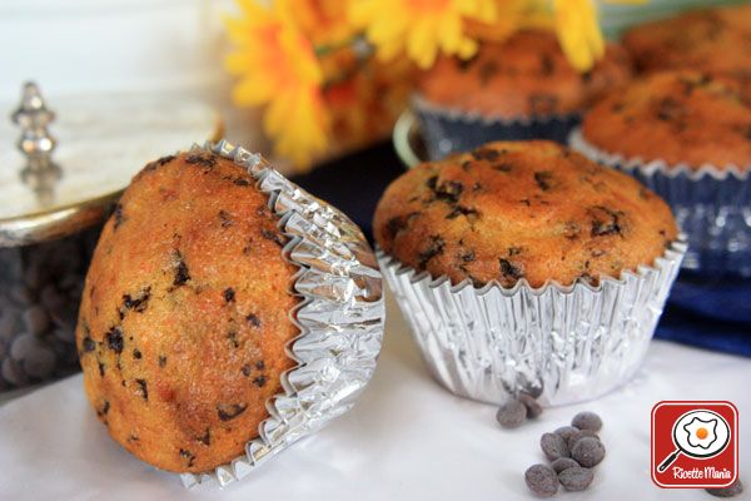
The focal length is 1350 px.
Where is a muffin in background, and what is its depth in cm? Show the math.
Pixel: (527, 271)
Opposite edges: (374, 231), (662, 306)
Span in the image = √((662 − 374)² + (306 − 231)²) = 298 px
Physical span ≈ 7.0 cm
Depth = focal length × physical span ÷ span in the image = 1350 × 7.0 ÷ 298 = 31.7 cm
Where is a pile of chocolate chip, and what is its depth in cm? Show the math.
Pixel: (568, 456)
Opposite edges: (537, 495), (600, 418)
Span in the image = √((600 − 537)² + (495 − 418)²) = 99 px
Physical span ≈ 2.2 cm
Depth = focal length × physical span ÷ span in the image = 1350 × 2.2 ÷ 99 = 30.0 cm
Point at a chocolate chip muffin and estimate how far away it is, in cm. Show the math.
Pixel: (187, 315)
Opposite edges: (174, 470), (202, 152)
Span in the image = √((202 − 174)² + (470 − 152)²) = 319 px
Physical span ≈ 6.8 cm
Depth = focal length × physical span ÷ span in the image = 1350 × 6.8 ÷ 319 = 28.8 cm
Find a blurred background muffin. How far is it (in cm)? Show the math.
Pixel: (511, 93)
Opposite edges: (418, 113), (628, 65)
Span in the image = √((628 − 418)² + (113 − 65)²) = 215 px
Physical span ≈ 7.2 cm
Depth = focal length × physical span ÷ span in the image = 1350 × 7.2 ÷ 215 = 45.2 cm
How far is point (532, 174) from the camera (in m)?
0.328
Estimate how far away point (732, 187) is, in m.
0.384
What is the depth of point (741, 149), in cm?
38.0
